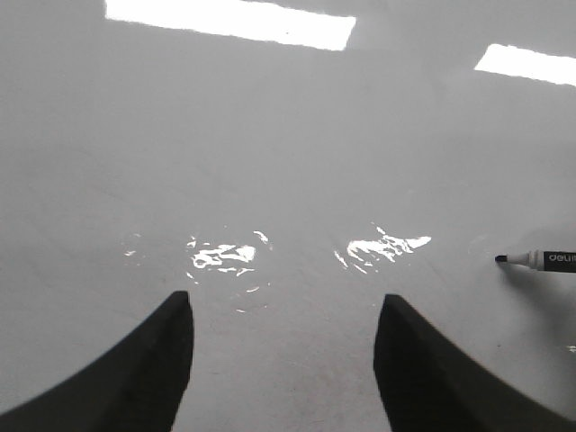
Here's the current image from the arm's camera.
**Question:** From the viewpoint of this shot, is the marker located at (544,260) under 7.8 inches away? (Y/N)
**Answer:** N

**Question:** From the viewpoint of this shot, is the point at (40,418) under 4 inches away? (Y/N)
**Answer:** Y

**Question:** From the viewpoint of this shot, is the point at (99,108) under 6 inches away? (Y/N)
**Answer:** N

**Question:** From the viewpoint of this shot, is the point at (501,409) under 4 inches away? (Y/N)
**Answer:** Y

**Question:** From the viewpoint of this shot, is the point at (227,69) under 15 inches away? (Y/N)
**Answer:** Y

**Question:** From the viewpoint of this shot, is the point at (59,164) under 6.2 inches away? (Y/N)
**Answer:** N

